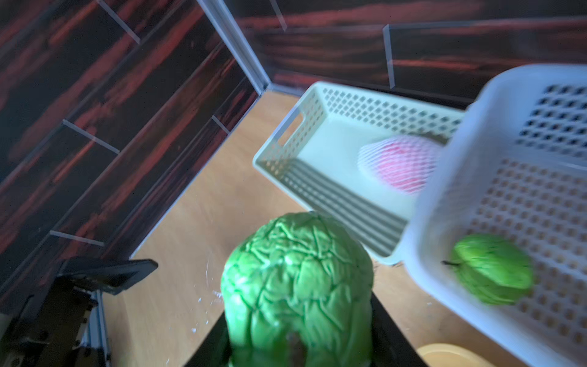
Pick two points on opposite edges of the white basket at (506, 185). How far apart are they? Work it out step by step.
Real size ≈ 25.2 cm
Edges: (495, 77), (495, 340)
Size in pixels = 340 − 77 = 263 px
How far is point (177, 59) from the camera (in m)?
0.540
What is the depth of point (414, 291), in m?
0.268
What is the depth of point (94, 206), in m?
0.537
